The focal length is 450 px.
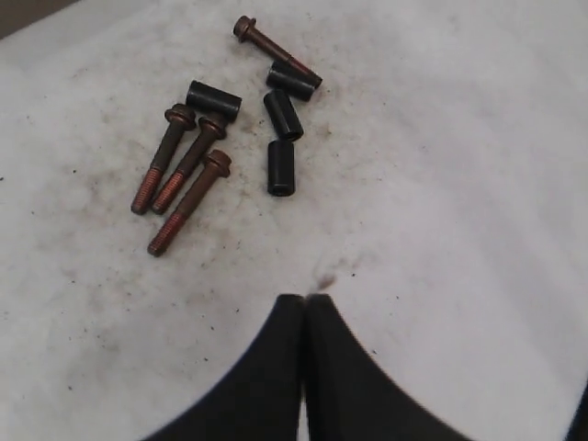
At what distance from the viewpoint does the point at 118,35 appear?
12.27 inches

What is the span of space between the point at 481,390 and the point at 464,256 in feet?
0.279

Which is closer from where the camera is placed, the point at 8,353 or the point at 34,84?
the point at 8,353

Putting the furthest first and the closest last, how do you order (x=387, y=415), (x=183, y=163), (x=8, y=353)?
(x=183, y=163) > (x=8, y=353) > (x=387, y=415)

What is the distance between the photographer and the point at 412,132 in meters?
0.346

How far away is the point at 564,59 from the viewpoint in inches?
16.69

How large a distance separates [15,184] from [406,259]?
0.241 metres

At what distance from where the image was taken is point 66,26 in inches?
11.96

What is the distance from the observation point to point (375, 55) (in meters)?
0.367

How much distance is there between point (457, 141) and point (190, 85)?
0.204 metres

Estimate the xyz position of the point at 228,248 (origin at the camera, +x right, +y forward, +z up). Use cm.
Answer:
(-4.0, 27.5, -2.9)

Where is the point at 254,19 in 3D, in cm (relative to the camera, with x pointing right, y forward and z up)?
(-3.0, 33.2, 13.2)

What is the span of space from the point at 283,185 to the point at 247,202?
2.6cm

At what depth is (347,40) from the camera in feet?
1.197

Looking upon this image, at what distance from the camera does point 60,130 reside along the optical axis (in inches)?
10.85

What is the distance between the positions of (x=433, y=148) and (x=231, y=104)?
15.6 cm

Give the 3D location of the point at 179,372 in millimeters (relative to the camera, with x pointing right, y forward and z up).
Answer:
(-61, 242, -91)

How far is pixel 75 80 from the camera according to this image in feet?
0.954

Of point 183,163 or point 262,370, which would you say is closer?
point 262,370

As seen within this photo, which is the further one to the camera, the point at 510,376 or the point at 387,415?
the point at 510,376

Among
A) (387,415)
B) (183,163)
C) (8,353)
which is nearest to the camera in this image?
(387,415)

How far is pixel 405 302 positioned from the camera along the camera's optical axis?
29.0 centimetres

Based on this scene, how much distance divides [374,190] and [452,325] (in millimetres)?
101
